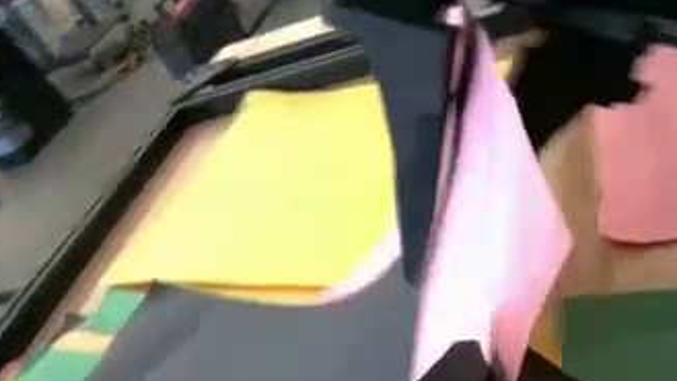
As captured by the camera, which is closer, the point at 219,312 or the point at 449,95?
the point at 449,95

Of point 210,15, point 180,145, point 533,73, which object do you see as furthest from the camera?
point 210,15

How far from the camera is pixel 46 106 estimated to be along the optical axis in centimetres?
404.1

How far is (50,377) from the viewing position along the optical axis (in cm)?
45.6

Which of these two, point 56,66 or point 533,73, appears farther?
point 56,66

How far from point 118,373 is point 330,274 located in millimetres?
143

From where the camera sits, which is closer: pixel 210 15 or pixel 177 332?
pixel 177 332

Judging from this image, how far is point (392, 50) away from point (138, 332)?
0.342 m

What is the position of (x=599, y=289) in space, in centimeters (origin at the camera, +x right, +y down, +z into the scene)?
(12.2, 4.6, 29.6)

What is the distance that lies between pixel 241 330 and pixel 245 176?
7.35 inches

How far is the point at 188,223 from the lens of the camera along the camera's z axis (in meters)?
0.543

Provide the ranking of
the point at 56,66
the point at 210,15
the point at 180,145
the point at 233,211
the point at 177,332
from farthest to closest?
the point at 56,66 > the point at 210,15 > the point at 180,145 > the point at 233,211 > the point at 177,332

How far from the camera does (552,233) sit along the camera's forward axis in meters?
0.091

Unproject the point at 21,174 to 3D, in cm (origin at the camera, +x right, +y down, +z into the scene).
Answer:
(-164.4, -7.1, 379.5)

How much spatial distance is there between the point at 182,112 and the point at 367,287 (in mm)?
404

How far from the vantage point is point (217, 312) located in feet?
1.394

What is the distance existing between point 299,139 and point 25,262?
8.641 feet

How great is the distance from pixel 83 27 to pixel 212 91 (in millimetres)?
4310

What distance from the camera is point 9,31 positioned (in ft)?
13.227

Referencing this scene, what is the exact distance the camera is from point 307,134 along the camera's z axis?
56.5cm

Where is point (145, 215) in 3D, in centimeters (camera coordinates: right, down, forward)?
(-16.1, 2.3, 59.4)

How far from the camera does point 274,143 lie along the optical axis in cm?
58.3

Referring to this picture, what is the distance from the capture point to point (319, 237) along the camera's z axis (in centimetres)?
43.6
